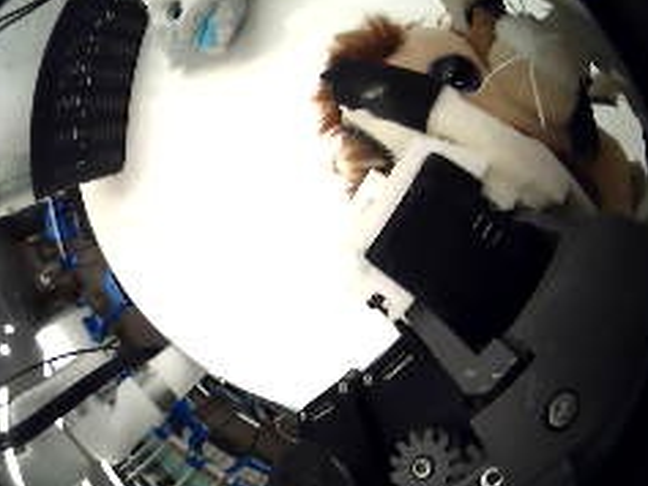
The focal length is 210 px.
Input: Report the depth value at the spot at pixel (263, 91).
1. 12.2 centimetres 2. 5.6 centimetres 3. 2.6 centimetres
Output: 1.
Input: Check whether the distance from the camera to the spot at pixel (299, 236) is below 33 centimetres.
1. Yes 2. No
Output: 1.
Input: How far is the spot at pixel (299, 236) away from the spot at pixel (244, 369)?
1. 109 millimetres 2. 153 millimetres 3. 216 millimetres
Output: 3.
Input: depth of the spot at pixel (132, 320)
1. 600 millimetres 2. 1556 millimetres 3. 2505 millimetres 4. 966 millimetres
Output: 3.
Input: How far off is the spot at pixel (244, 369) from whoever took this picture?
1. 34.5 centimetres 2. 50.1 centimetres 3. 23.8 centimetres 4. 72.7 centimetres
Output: 3.
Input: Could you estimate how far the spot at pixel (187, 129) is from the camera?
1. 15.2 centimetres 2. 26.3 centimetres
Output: 1.
